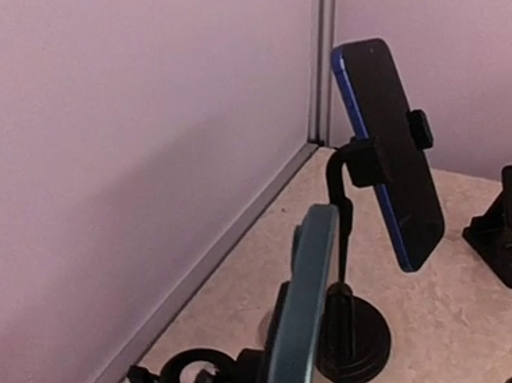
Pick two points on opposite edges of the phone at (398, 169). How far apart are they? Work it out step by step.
Real size ≈ 14.5 cm
Endpoints: (355, 41), (428, 256)
Size in pixels = √((428 − 355)² + (256 − 41)²) = 227 px
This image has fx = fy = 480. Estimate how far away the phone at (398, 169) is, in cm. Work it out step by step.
Distance from the camera = focal length × real size / size in pixels = 480 × 14.5 / 227 = 30.7 cm
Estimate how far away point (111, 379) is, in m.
0.37
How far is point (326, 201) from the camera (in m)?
0.64
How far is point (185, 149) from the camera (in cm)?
46.4
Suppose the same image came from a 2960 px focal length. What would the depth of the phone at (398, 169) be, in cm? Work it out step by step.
Distance from the camera = focal length × real size / size in pixels = 2960 × 14.5 / 227 = 189.1 cm
